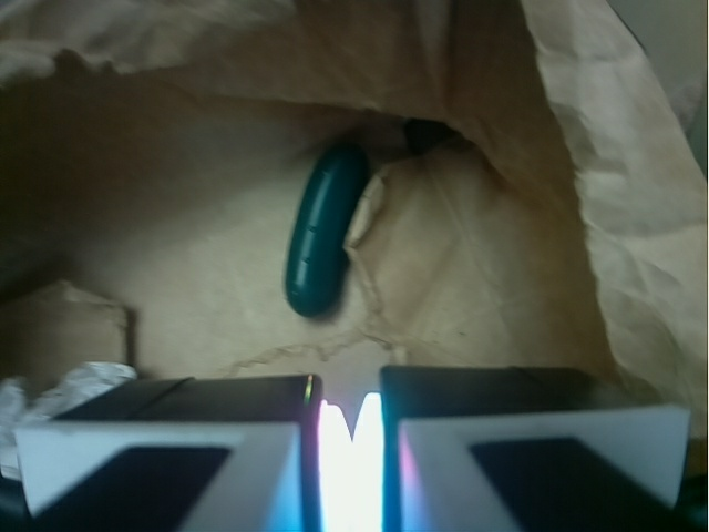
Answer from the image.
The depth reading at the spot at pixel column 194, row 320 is six inches.
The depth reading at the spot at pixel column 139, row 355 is six inches.
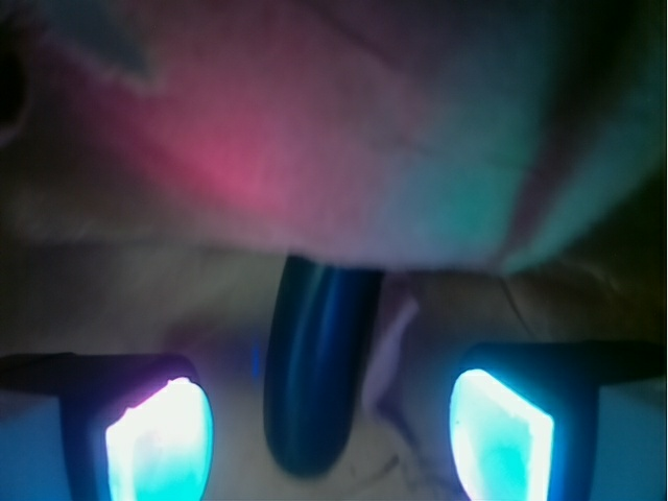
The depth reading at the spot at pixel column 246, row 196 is four inches.
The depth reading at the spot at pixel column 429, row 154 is four inches.
